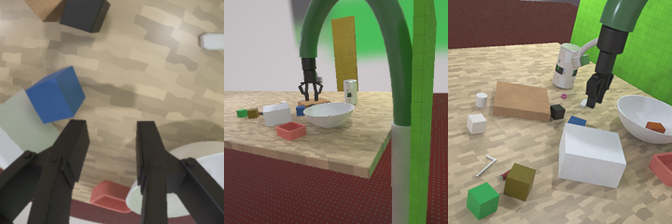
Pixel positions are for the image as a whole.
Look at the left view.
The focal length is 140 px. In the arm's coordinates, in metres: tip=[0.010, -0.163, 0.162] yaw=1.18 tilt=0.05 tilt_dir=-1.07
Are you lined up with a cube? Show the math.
Cube: at (57, 95)
Spot straight below the gripper: (120, 90)
Offset right in the picture ≈ -0.048 m
Offset up in the picture ≈ 0.013 m (as if seen from straight overhead; perspective puts the point's pixel below the landing spot)
Picture right, in the arm's axes = (cos(yaw), sin(yaw)) = (cos(1.18), sin(1.18)) = (0.381, 0.925)
Picture up, in the arm's axes = (-sin(yaw), cos(yaw)) = (-0.925, 0.381)
Move = offset right × picture right + offset up × picture up = -0.048 × (0.381, 0.925) + 0.013 × (-0.925, 0.381) = (-0.030, -0.039) m
Goal = tip + move = (0.010, -0.163) + (-0.030, -0.039) = (-0.020, -0.202) m
Distance to move = √((-0.030)² + (-0.039)²) = 0.049 m
Lined up (within 0.02 m)? 0.049 ≥ 0.02, so no
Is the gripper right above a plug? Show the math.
Plug: at (220, 41)
Spot straight below the gripper: (120, 90)
Offset right in the picture ≈ 0.094 m
Offset up in the picture ≈ 0.061 m
Picture right, in the arm's axes = (cos(yaw), sin(yaw)) = (cos(1.18), sin(1.18)) = (0.381, 0.925)
Picture up, in the arm's axes = (-sin(yaw), cos(yaw)) = (-0.925, 0.381)
Move = offset right × picture right + offset up × picture up = 0.094 × (0.381, 0.925) + 0.061 × (-0.925, 0.381) = (-0.021, 0.110) m
Goal = tip + move = (0.010, -0.163) + (-0.021, 0.110) = (-0.011, -0.053) m
Distance to move = √((-0.021)² + 0.110²) = 0.112 m
Lined up (within 0.02 m)? 0.112 ≥ 0.02, so no
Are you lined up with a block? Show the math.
Block: at (84, 12)
Spot straight below the gripper: (120, 90)
Offset right in the picture ≈ -0.023 m
Offset up in the picture ≈ 0.076 m
Picture right, in the arm's axes = (cos(yaw), sin(yaw)) = (cos(1.18), sin(1.18)) = (0.381, 0.925)
Picture up, in the arm's axes = (-sin(yaw), cos(yaw)) = (-0.925, 0.381)
Move = offset right × picture right + offset up × picture up = -0.023 × (0.381, 0.925) + 0.076 × (-0.925, 0.381) = (-0.079, 0.008) m
Goal = tip + move = (0.010, -0.163) + (-0.079, 0.008) = (-0.069, -0.155) m
Distance to move = √((-0.079)² + 0.008²) = 0.079 m
Lined up (within 0.02 m)? 0.079 ≥ 0.02, so no
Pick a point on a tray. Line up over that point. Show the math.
Tray: at (112, 192)
Spot straight below the gripper: (120, 90)
Offset right in the picture ≈ -0.016 m
Offset up in the picture ≈ -0.176 m
Picture right, in the arm's axes = (cos(yaw), sin(yaw)) = (cos(1.18), sin(1.18)) = (0.381, 0.925)
Picture up, in the arm's axes = (-sin(yaw), cos(yaw)) = (-0.925, 0.381)
Move = offset right × picture right + offset up × picture up = -0.016 × (0.381, 0.925) + (-0.176) × (-0.925, 0.381) = (0.157, -0.082) m
Goal = tip + move = (0.010, -0.163) + (0.157, -0.082) = (0.167, -0.245) m
Distance to move = √(0.157² + (-0.082)²) = 0.177 m
Lined up before the move (within 0.02 m)? 0.177 ≥ 0.02, so no
